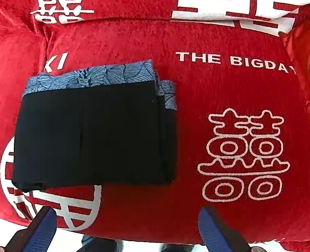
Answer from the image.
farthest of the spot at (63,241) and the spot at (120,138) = the spot at (63,241)
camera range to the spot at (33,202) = 36.1 cm
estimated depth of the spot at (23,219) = 38.2 cm
